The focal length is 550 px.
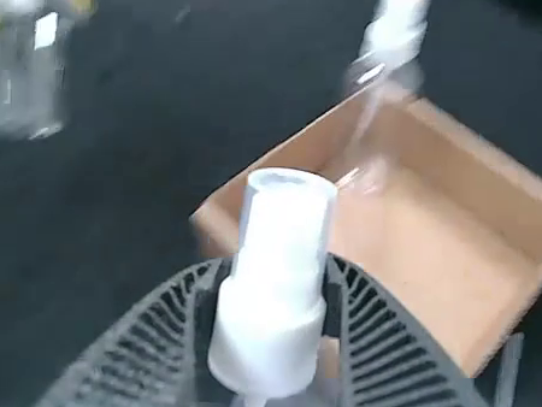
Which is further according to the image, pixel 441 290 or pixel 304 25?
pixel 304 25

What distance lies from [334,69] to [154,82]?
154mm

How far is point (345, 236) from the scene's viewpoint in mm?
372

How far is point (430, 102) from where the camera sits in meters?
0.45

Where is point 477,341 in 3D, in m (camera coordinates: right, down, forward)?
(0.126, 0.084, 0.331)

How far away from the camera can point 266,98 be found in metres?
0.45

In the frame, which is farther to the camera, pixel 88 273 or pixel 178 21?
pixel 178 21

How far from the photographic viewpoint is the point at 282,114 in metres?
0.44

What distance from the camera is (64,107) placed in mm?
441

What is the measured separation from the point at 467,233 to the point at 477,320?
0.06m

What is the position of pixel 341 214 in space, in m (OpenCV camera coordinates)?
(0.050, 0.008, 0.382)

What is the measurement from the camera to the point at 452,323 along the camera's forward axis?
13.38 inches

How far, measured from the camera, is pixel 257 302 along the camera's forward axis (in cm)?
11.7

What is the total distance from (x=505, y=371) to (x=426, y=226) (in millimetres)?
105

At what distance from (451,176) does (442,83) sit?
4.69 inches

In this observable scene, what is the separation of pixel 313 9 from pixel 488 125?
7.98 inches

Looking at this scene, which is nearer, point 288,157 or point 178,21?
point 288,157

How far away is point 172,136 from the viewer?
0.42 m

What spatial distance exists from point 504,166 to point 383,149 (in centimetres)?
8.7

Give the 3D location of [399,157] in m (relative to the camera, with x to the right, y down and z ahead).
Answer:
(0.096, -0.035, 0.403)

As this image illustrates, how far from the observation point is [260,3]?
52.1 cm
